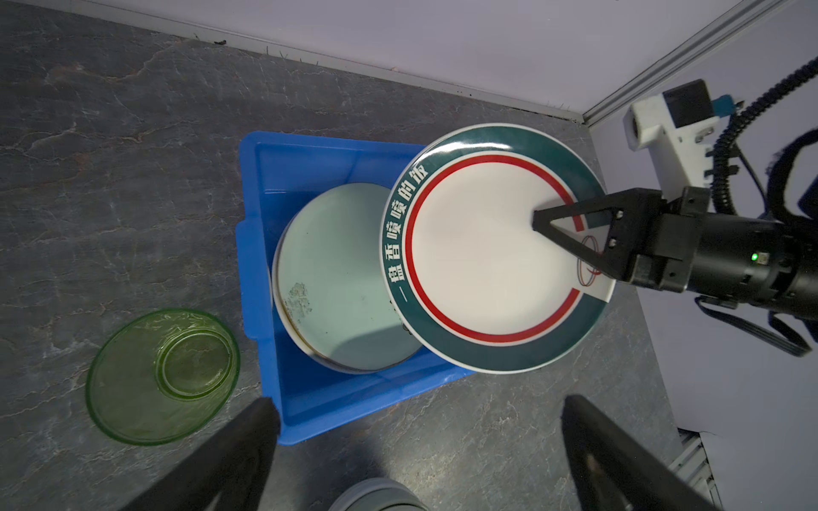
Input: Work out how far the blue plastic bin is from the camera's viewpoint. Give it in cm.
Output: 30
